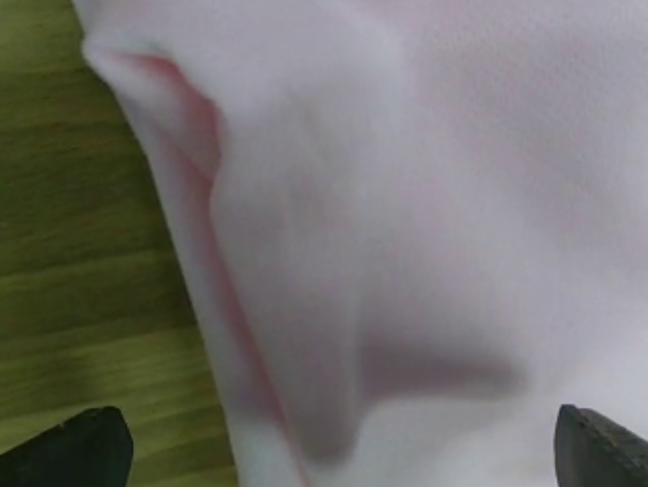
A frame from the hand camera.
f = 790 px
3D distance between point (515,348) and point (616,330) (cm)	2.2
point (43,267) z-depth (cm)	14.3
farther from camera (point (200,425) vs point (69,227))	point (200,425)
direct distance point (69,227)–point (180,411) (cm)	4.8
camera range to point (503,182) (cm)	13.6
